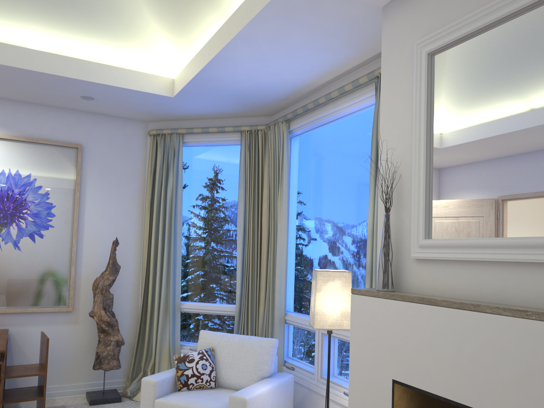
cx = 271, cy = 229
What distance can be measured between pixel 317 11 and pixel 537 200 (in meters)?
1.44

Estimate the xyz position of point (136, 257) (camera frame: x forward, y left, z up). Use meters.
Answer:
(4.37, 1.26, -0.26)

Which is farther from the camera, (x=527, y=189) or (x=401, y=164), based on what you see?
(x=401, y=164)

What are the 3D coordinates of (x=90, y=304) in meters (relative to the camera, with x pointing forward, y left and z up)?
(4.17, 1.61, -0.67)

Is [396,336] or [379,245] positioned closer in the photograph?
[396,336]

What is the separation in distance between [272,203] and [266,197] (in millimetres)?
117

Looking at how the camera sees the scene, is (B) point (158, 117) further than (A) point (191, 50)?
Yes

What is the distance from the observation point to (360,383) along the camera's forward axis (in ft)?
6.97

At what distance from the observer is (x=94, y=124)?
4.24 meters

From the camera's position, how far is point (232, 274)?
422 cm

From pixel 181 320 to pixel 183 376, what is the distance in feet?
3.78

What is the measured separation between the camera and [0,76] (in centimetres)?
340

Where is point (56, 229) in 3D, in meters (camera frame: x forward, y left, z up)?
(4.05, 1.86, 0.00)

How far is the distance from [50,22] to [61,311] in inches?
90.1

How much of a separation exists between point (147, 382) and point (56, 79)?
2.25 metres

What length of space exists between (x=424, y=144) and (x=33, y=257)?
337 cm

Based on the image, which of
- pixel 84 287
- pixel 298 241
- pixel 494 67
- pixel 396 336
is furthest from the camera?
pixel 84 287

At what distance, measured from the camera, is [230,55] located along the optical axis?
2.91m

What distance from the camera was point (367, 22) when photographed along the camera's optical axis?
96.0 inches

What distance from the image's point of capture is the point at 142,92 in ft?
11.9

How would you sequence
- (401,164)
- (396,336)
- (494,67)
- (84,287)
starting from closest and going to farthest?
(494,67)
(396,336)
(401,164)
(84,287)

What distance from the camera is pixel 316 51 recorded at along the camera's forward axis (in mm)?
2814

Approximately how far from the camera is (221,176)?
4312 millimetres
